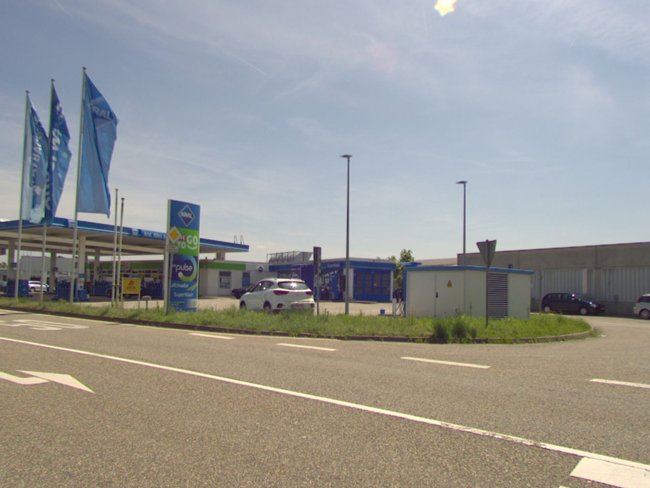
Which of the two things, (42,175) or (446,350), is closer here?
(446,350)

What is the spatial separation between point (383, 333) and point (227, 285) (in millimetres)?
42349

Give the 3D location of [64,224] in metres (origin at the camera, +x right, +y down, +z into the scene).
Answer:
(-17.98, -1.30, 33.57)

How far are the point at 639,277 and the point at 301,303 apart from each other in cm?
2577

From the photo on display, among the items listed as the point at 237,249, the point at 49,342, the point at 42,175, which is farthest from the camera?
the point at 237,249

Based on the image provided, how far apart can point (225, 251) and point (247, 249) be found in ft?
10.9

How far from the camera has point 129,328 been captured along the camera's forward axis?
1437 cm

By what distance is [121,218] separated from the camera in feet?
62.0

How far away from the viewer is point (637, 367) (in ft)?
29.7

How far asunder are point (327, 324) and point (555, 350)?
5.64 meters

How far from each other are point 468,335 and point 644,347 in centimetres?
502

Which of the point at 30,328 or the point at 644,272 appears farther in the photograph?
the point at 644,272

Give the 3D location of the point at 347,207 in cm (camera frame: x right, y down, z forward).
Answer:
(84, -137, 1925)

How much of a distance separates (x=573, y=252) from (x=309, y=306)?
28.2 meters

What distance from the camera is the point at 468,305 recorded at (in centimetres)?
1659

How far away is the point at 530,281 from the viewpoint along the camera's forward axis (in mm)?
18679

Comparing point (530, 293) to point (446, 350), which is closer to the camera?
point (446, 350)

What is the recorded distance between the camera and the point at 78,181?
20452 millimetres

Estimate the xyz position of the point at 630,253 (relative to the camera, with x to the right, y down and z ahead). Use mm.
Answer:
(19762, 633, 33437)

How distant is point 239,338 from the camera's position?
12.1 meters

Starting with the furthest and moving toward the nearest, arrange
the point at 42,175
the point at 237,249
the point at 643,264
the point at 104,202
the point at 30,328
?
the point at 237,249 > the point at 643,264 > the point at 42,175 > the point at 104,202 > the point at 30,328

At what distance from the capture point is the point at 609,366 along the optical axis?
8791 mm

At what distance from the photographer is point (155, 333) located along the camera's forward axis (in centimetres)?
1320
